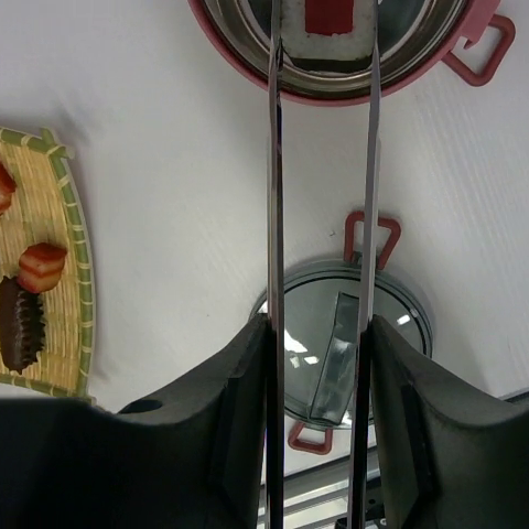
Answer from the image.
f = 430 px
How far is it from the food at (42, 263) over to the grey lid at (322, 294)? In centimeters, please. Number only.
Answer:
19.4
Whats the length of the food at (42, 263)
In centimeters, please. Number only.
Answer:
3.7
